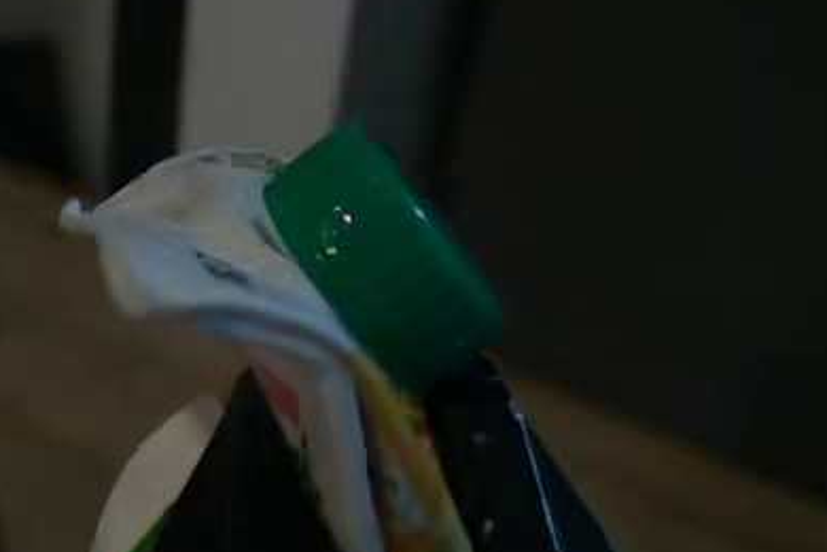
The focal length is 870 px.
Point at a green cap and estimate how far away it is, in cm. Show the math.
Position in the image: (382, 249)
Edge pixels: (301, 153), (463, 363)
Apparent span = sqrt((463 - 301)^2 + (363 - 153)^2) = 265 px
Physical span: about 2.5 cm
Depth = focal length * physical span / apparent span = 870 * 2.5 / 265 = 8.2 cm
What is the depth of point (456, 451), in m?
0.07
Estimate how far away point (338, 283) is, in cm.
7.6
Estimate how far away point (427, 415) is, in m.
0.07
